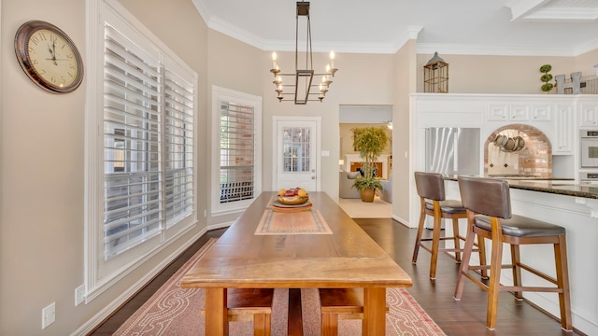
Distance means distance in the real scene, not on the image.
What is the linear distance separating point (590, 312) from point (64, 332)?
3369mm

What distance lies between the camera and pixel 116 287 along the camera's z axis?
7.19 ft

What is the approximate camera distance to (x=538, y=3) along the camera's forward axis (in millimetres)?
3738

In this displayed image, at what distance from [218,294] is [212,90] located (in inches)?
155

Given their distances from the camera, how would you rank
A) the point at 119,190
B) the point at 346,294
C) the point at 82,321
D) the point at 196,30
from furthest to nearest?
the point at 196,30
the point at 119,190
the point at 82,321
the point at 346,294

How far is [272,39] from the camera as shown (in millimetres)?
5215

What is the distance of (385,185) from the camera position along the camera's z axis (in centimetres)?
785

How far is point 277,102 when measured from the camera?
536cm

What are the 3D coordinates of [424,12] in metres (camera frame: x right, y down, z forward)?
(1.92, -2.38, 4.26)

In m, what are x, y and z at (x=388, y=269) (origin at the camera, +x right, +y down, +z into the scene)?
(0.35, 0.40, 1.10)

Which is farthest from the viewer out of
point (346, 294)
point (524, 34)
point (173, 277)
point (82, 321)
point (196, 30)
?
point (524, 34)

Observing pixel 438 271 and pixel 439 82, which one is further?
pixel 439 82

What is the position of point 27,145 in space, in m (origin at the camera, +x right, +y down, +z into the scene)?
(-1.42, -0.12, 1.45)

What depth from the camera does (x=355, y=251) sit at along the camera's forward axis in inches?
51.3

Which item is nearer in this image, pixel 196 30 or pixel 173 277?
pixel 173 277

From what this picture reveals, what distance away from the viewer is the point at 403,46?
16.5 feet

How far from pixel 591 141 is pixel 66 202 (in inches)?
281

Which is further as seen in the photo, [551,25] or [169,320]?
[551,25]

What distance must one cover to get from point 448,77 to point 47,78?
5531 mm

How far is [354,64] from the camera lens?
5.46m

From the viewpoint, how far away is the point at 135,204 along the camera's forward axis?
2430mm

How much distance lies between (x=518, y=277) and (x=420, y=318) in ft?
3.07

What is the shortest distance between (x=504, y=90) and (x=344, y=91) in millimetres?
3122
